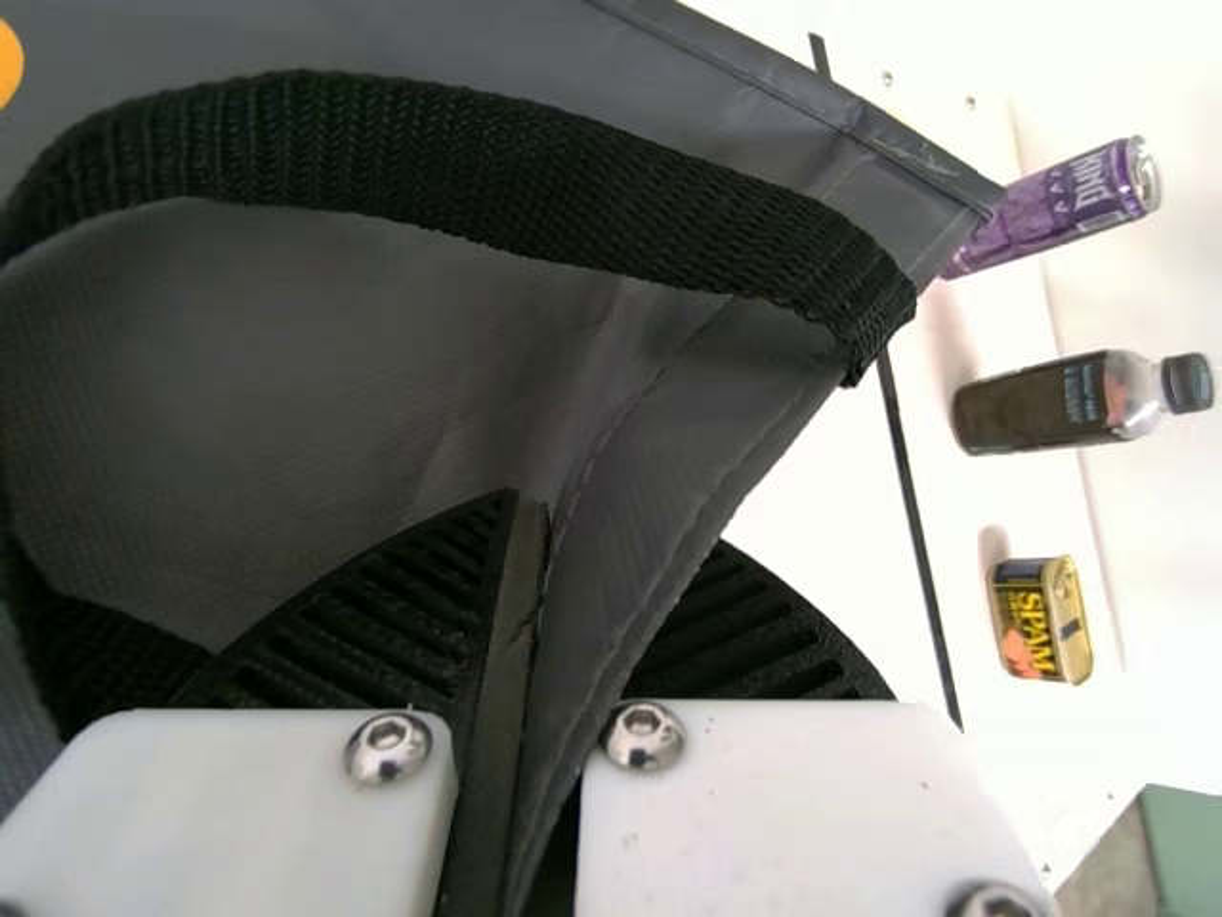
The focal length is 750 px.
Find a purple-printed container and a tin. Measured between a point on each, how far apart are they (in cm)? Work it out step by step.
Purple-printed container: at (1104, 190), depth ≈ 50.0 cm
Tin: at (1041, 631), depth ≈ 56.8 cm
Difference across the image ≈ 31.6 cm
Depth difference = 56.8 - 50.0 = 6.8 cm
Total distance = √(difference across the image² + depth difference²) = √(31.6² + 6.8²) = 32.3 cm
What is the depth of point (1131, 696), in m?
0.72
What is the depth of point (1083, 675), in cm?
57.6
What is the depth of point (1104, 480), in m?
0.71
